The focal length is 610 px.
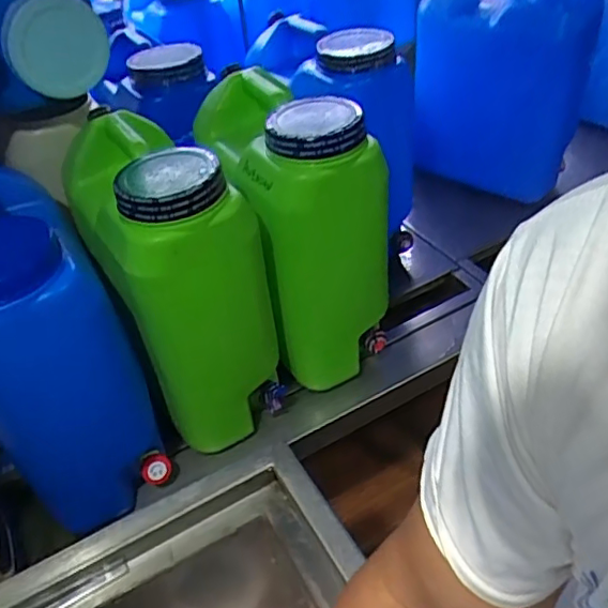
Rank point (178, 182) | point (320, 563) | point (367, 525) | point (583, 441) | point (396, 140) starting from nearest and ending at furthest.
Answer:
point (583, 441) → point (320, 563) → point (178, 182) → point (396, 140) → point (367, 525)

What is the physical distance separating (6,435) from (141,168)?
14.06 inches

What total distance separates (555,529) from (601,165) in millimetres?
1387

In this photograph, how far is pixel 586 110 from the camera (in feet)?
4.533

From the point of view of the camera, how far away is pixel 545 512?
28.4 centimetres

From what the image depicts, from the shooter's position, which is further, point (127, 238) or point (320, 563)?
point (127, 238)

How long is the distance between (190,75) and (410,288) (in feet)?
1.873

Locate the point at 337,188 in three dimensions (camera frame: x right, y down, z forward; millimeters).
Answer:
(43, -146, 779)

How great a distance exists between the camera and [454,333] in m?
1.098

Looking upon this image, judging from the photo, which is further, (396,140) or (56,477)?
(396,140)

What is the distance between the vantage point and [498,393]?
0.934 ft

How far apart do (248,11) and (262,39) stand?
8.84 inches

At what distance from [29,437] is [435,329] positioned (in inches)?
27.28

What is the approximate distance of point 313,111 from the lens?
79.3cm

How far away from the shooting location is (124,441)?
84.3 centimetres

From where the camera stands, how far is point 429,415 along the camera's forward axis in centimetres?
176.8

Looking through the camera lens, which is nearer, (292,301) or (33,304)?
(33,304)

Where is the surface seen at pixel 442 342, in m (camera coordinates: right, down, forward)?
(0.246, 0.067, 1.089)

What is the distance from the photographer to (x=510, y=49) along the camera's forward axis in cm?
124.8

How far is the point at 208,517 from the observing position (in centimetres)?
59.7

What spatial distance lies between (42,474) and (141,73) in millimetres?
676

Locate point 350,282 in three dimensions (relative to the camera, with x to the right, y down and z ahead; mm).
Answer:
(68, -32, 902)

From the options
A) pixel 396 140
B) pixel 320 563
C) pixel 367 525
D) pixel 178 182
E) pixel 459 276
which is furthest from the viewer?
pixel 367 525
